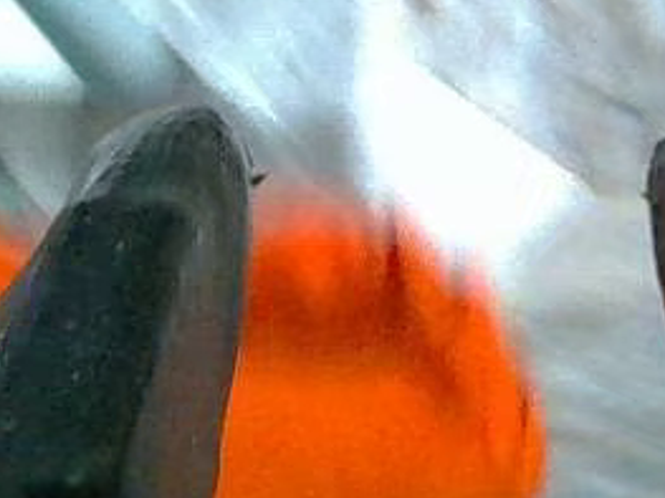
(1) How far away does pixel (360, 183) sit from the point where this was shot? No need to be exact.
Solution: 38 in
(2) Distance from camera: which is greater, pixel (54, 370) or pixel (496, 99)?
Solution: Pixel (496, 99)
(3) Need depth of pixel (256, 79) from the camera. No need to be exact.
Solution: 40 in
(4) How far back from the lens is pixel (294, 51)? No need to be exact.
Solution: 40 in
